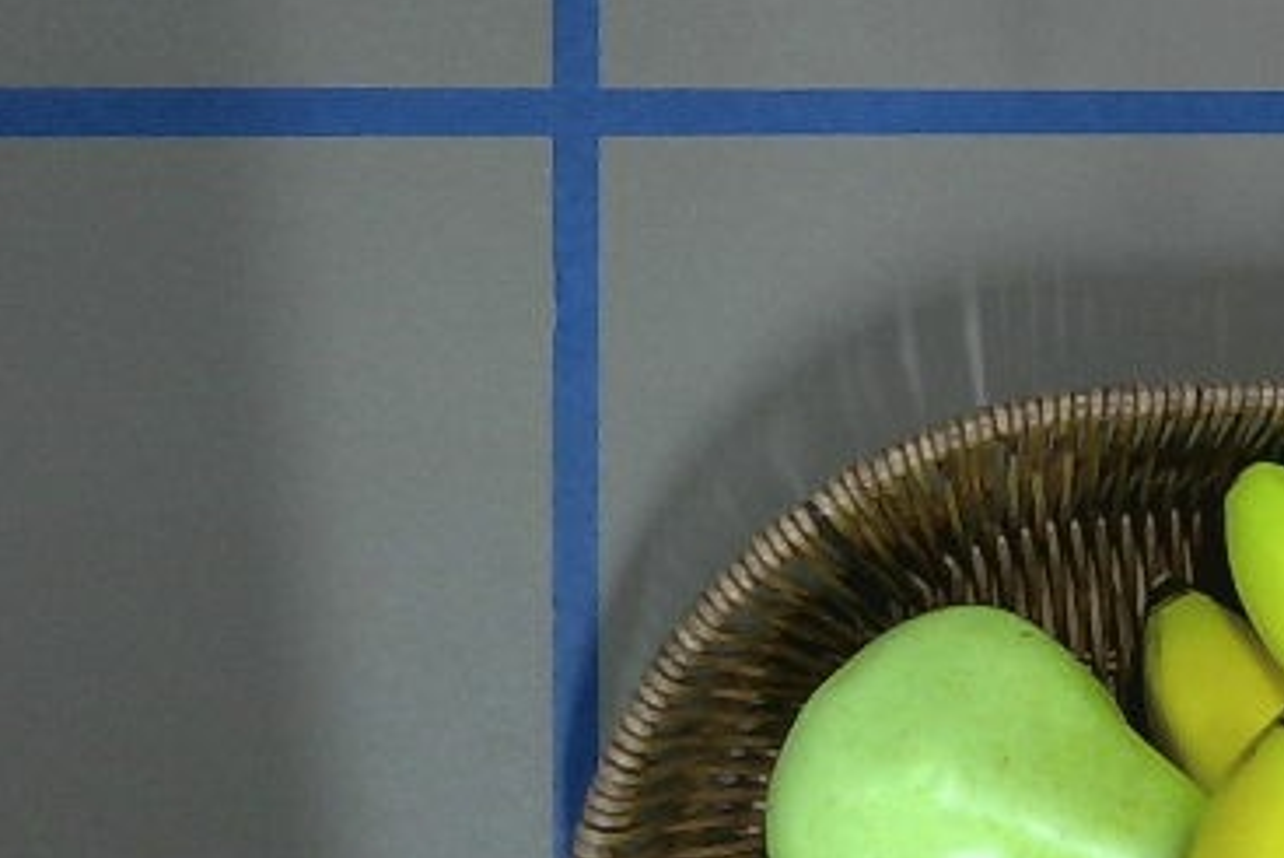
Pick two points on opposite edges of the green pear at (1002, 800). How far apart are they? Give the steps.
Real size ≈ 7.9 cm
Edge pixels: (766, 834), (1182, 775)
Apparent size = √((1182 - 766)² + (834 - 775)²) = 420 px
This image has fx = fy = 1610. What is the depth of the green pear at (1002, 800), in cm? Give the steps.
Distance = focal length × real size / apparent size = 1610 × 7.9 / 420 = 30.3 cm
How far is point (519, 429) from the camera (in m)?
0.346
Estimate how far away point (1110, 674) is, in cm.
36.2
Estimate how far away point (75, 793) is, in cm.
33.8
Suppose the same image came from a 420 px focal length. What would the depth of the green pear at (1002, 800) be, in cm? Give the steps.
Distance = focal length × real size / apparent size = 420 × 7.9 / 420 = 7.9 cm
